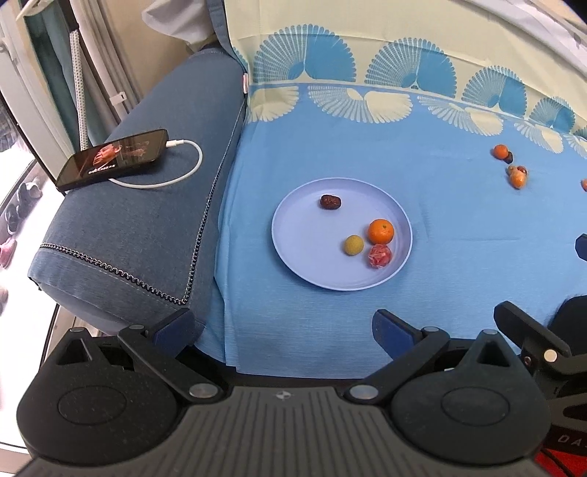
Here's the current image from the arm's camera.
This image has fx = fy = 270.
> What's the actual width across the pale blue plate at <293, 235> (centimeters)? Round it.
It measures about 20 cm.
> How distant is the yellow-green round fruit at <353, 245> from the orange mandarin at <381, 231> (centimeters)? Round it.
About 4 cm apart.
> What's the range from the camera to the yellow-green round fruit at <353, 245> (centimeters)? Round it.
Depth: 36 cm.
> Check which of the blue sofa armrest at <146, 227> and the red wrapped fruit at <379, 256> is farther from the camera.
the red wrapped fruit
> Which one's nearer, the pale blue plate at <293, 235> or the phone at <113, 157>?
Closer: the phone
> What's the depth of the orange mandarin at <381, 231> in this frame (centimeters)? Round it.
36 cm.
